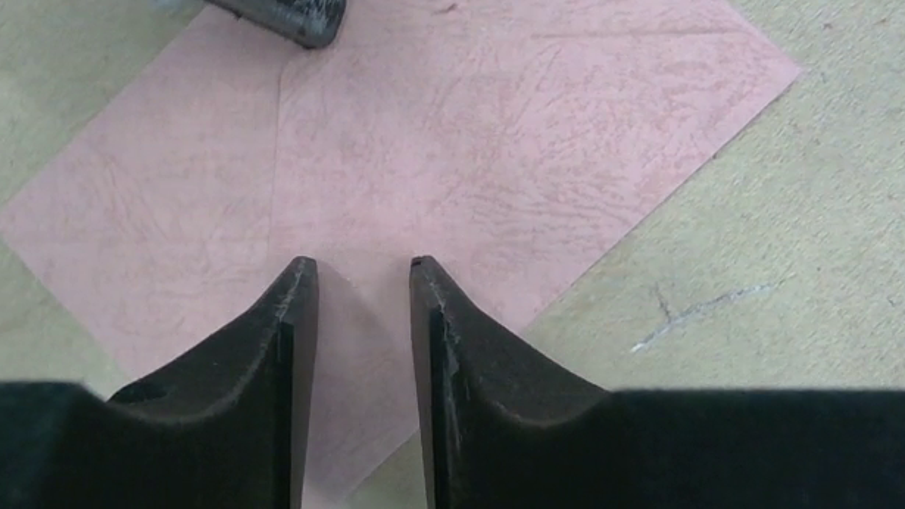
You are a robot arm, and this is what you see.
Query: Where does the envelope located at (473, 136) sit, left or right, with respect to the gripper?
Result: right
